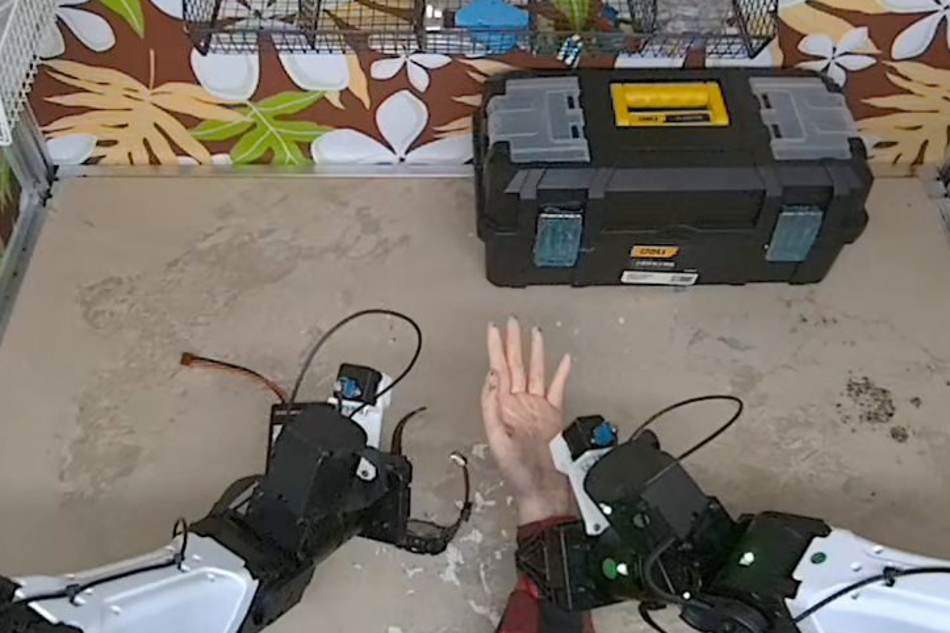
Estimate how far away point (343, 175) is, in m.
1.259
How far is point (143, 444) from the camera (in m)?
0.980
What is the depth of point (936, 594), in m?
0.535
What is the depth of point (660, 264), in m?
1.076
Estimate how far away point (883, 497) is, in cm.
95.7
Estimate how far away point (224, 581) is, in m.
0.615
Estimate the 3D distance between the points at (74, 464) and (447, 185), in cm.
54.5
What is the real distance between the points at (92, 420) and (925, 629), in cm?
80.0
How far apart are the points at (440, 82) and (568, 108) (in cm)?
19.6
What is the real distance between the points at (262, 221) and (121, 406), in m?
0.291
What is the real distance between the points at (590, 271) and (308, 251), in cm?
33.9
